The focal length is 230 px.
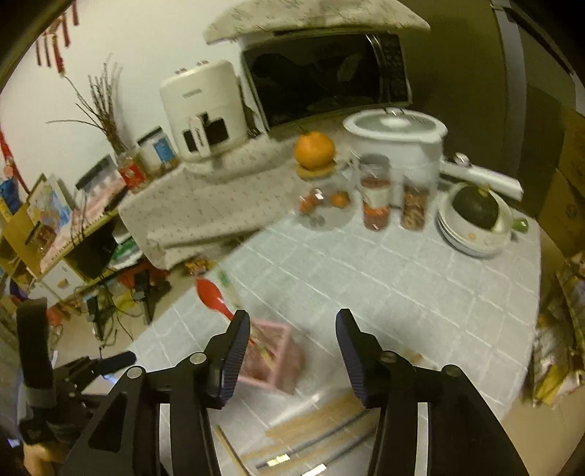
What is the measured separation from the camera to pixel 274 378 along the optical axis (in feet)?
0.679

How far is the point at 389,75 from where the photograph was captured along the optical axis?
435 millimetres

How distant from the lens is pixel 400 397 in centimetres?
5.8

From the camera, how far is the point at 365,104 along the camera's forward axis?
50.3 cm

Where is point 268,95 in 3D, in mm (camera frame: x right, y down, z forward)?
(-64, -403, 451)

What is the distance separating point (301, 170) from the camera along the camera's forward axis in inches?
17.01

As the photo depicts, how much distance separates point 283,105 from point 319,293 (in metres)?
0.463

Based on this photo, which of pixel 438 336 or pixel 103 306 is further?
pixel 103 306

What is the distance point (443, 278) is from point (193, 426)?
0.404m

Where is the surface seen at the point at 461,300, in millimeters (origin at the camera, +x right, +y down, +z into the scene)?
(277, 71, 292)

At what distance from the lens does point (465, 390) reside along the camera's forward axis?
0.180 ft

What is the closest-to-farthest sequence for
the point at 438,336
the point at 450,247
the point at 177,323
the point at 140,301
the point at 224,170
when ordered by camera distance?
the point at 438,336
the point at 450,247
the point at 177,323
the point at 224,170
the point at 140,301

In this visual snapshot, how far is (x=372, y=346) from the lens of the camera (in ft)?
0.286

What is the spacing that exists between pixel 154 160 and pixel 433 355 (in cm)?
84.7

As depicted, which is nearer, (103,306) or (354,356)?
(354,356)

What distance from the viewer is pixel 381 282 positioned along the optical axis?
0.361 m

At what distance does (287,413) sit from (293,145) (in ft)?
2.081
